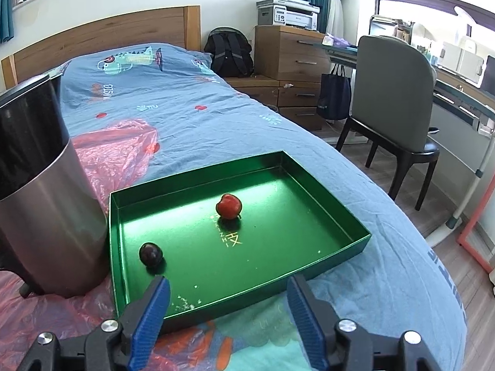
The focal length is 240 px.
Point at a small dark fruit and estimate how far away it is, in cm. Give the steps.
Location: (150, 255)
Edge pixels: (141, 246), (160, 263)
Size in the image = sqrt((160 - 141)^2 + (263 - 246)^2) = 25 px
Physical size ≈ 2.9 cm
Depth = focal length * physical size / size in the image = 240 * 2.9 / 25 = 27.8 cm
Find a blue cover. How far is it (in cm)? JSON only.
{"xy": [394, 288], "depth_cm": 22.3}
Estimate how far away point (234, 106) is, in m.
0.722
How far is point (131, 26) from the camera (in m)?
1.134
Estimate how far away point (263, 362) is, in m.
0.188
